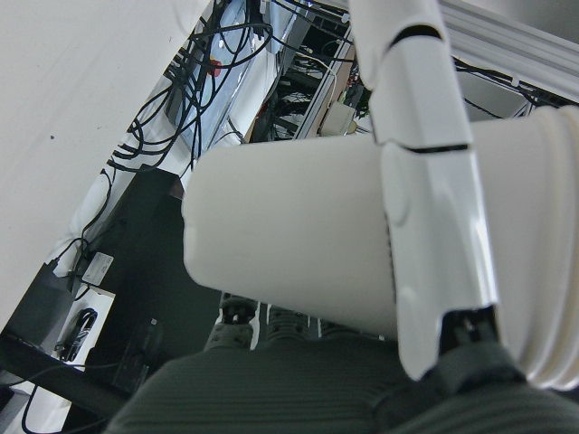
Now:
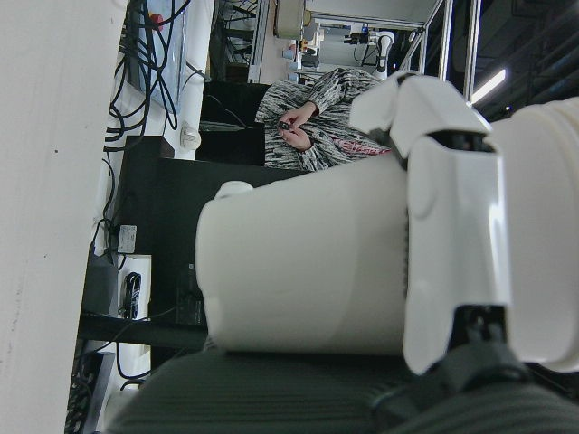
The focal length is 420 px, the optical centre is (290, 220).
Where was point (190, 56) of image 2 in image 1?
[234, 115]
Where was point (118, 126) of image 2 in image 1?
[136, 147]
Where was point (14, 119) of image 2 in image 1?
[16, 81]
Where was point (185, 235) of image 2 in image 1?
[162, 284]
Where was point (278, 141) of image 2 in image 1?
hidden
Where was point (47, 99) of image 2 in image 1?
[67, 78]
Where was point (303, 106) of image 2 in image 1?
hidden
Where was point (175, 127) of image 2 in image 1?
hidden
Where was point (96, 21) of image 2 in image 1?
[154, 30]
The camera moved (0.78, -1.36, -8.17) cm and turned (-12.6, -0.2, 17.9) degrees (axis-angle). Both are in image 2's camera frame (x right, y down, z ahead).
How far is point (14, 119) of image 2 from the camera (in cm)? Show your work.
Match in image 1: (16, 81)
Lens distortion: small
With the camera's turn undone = (16, 81) rotated by (12.6, 0.2, -17.9) degrees = (-50, 74)
Parallax in x = -50 - 14 = -64 px
Pixels from centre = -50 - 290 = -340 px
Depth = (focal length · move right - pixels from centre · move ahead) / parallax = (420 · 0.78 - (-340) · (-8.17)) / (-64) = (327.6 - 2777.8) / (-64) = -2450.2 / (-64) = 38.3 cm
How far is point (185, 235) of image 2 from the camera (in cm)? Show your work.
Match in image 1: (162, 284)
Lens distortion: small
With the camera's turn undone = (162, 284) rotated by (12.6, 0.2, -17.9) degrees = (177, 228)
Parallax in x = 177 - 185 = -8 px, too small to triangulate
Depth ≈ 70.2 cm
